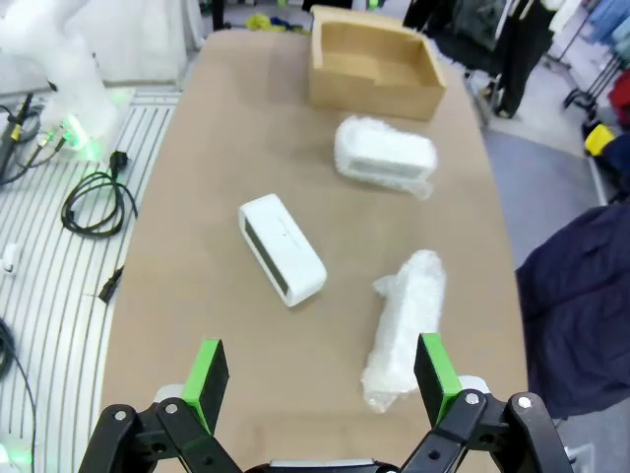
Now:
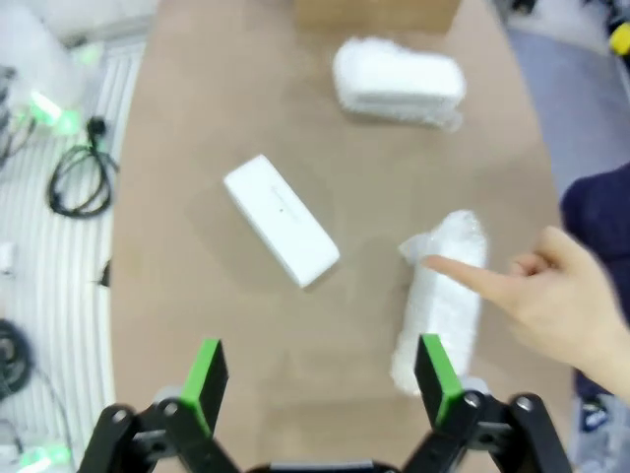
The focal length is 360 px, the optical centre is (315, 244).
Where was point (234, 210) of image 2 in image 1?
[240, 240]
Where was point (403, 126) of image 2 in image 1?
[384, 192]
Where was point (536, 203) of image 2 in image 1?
[495, 261]
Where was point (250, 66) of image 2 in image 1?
[265, 130]
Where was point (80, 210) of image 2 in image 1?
[90, 229]
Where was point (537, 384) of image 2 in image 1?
hidden
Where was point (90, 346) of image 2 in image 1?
[76, 352]
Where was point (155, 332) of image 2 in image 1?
[153, 332]
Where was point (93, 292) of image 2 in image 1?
[90, 304]
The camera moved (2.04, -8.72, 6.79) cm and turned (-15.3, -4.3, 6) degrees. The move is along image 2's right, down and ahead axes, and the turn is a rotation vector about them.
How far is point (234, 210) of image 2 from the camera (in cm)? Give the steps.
In image 1: (240, 240)
Lens distortion: small
Without the rotation = (240, 240) rotated by (15.3, 4.3, -6) degrees = (261, 149)
Parallax in y = 149 - 210 = -61 px
Pixels from centre = 149 - 244 = -95 px
Depth = (focal length * move down - pixels from centre * move ahead) / parallax = (360 * (-8.72) - (-95) * 6.79) / (-61) = (-3139.2 - (-645.05)) / (-61) = -2494.15 / (-61) = 40.9 cm
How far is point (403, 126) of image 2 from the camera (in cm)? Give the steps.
In image 1: (384, 192)
Lens distortion: too large to triangulate
Depth ~ 43.9 cm
